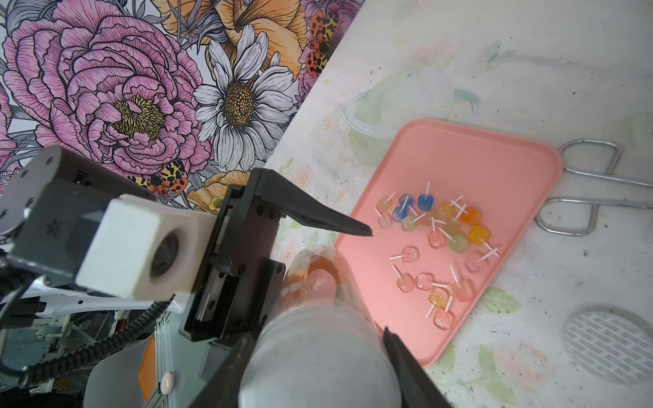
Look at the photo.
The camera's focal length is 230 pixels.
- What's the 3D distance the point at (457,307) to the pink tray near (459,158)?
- Roughly 19.8 cm.
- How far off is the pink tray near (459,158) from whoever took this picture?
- Roughly 34.3 cm.
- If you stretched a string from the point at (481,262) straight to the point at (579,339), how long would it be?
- Roughly 10.0 cm.
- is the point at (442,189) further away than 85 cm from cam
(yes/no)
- No.
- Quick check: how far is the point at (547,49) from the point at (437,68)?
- Roughly 14.4 cm.
